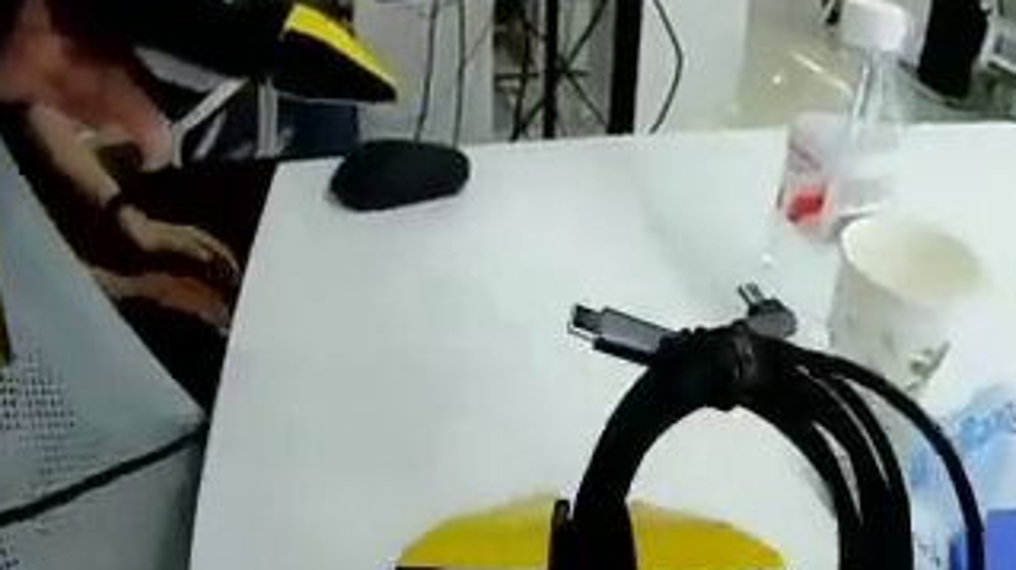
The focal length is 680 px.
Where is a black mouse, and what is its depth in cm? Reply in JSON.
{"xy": [383, 176], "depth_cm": 44.7}
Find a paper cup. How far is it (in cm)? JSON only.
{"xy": [902, 281], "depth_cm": 26.1}
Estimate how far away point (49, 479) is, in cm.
16.1
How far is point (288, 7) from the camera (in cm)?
21.4
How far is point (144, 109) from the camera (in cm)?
21.5
